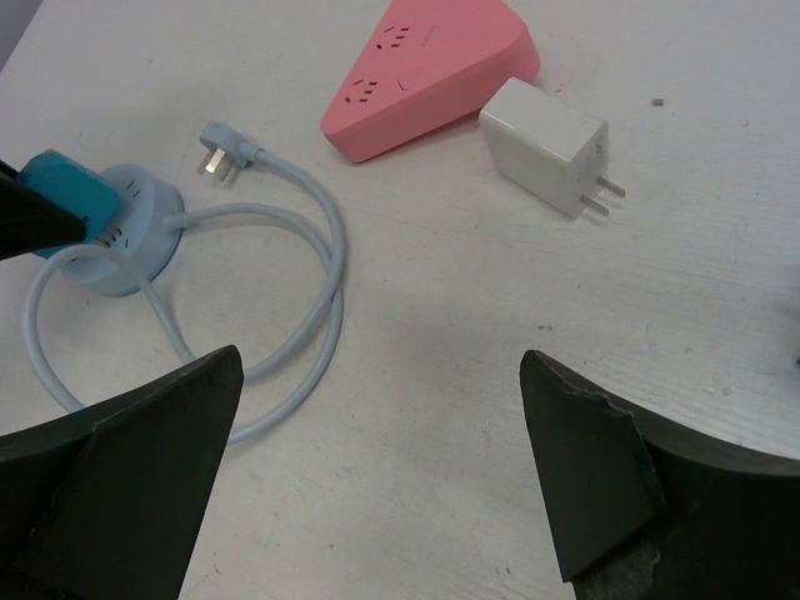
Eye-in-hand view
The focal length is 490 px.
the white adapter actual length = 7.5 centimeters
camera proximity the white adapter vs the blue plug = the white adapter
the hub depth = 34.7 centimeters
